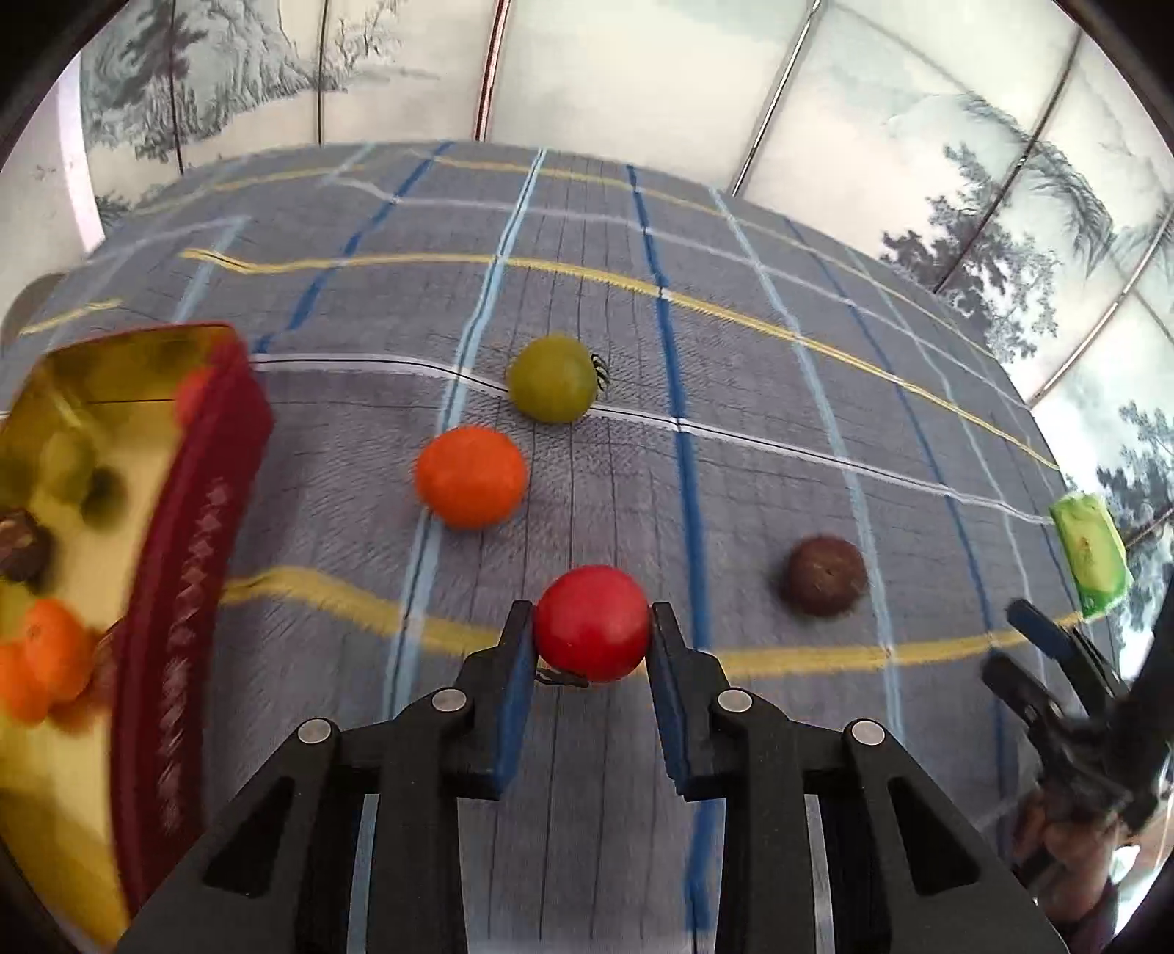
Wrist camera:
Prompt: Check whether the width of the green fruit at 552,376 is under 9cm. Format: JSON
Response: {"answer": true}

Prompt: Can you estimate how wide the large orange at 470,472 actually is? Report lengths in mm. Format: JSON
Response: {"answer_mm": 35}

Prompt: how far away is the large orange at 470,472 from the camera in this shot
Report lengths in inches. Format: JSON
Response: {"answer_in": 5.5}

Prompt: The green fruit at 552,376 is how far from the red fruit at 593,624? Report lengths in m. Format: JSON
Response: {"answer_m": 0.103}

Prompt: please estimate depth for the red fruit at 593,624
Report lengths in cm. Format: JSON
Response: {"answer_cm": 10.1}

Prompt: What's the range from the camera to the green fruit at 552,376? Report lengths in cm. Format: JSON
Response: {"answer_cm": 17.0}

